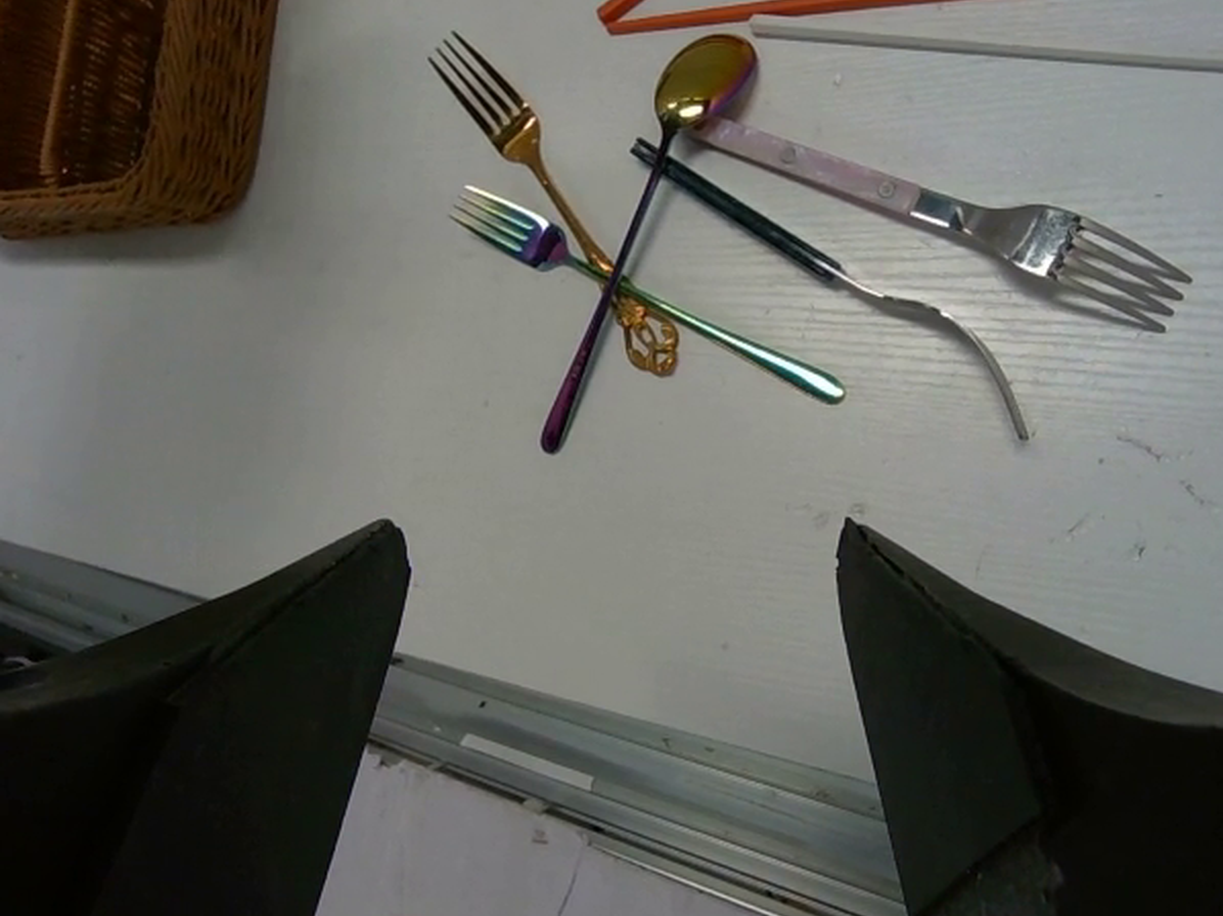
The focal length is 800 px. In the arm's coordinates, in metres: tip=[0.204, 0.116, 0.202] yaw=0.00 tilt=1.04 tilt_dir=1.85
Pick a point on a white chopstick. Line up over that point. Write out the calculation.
White chopstick: pixel (784, 29)
Going straight down, the gripper lands at: (846, 535)
Gap right in the image ≈ -0.021 m
Gap up in the image ≈ 0.218 m
Image right, in the arm's axes = (cos(yaw), sin(yaw)) = (cos(0.00), sin(0.00)) = (1.000, 0.000)
Image up, in the arm's axes = (-sin(yaw), cos(yaw)) = (0.000, 1.000)
Move = gap right × image right + gap up × image up = -0.021 × (1.000, 0.000) + 0.218 × (0.000, 1.000) = (-0.021, 0.218) m
Target = tip + move = (0.204, 0.116) + (-0.021, 0.218) = (0.183, 0.334) m
Distance to move = √((-0.021)² + 0.218²) = 0.219 m
Lined up before the move (within 0.02 m)? 0.219 ≥ 0.02, so no
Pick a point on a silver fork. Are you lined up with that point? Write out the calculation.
Silver fork: pixel (1056, 244)
Going straight down, the gripper lands at: (846, 535)
Gap right in the image ≈ 0.080 m
Gap up in the image ≈ 0.104 m
Image right, in the arm's axes = (cos(yaw), sin(yaw)) = (cos(0.00), sin(0.00)) = (1.000, 0.000)
Image up, in the arm's axes = (-sin(yaw), cos(yaw)) = (0.000, 1.000)
Move = gap right × image right + gap up × image up = 0.080 × (1.000, 0.000) + 0.104 × (0.000, 1.000) = (0.080, 0.104) m
Target = tip + move = (0.204, 0.116) + (0.080, 0.104) = (0.284, 0.220) m
Distance to move = √(0.080² + 0.104²) = 0.131 m
Lined up (within 0.02 m)? 0.131 ≥ 0.02, so no
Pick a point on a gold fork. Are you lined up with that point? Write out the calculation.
Gold fork: pixel (483, 93)
Going straight down, the gripper lands at: (846, 535)
Gap right in the image ≈ -0.180 m
Gap up in the image ≈ 0.226 m
Image right, in the arm's axes = (cos(yaw), sin(yaw)) = (cos(0.00), sin(0.00)) = (1.000, 0.000)
Image up, in the arm's axes = (-sin(yaw), cos(yaw)) = (0.000, 1.000)
Move = gap right × image right + gap up × image up = -0.180 × (1.000, 0.000) + 0.226 × (0.000, 1.000) = (-0.180, 0.226) m
Target = tip + move = (0.204, 0.116) + (-0.180, 0.226) = (0.024, 0.342) m
Distance to move = √((-0.180)² + 0.226²) = 0.289 m
Lined up (within 0.02 m)? 0.289 ≥ 0.02, so no
